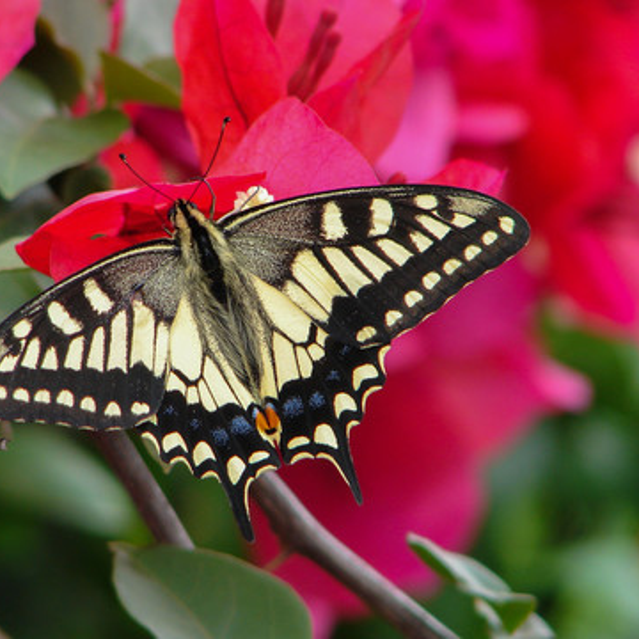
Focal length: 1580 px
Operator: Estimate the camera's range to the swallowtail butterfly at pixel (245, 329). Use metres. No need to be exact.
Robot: The depth is 0.21 m.
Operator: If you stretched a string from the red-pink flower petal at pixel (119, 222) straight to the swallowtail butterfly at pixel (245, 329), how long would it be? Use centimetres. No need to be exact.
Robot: I get 3 cm.
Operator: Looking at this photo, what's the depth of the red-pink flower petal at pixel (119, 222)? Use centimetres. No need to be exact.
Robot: It's roughly 19 cm from the lens.
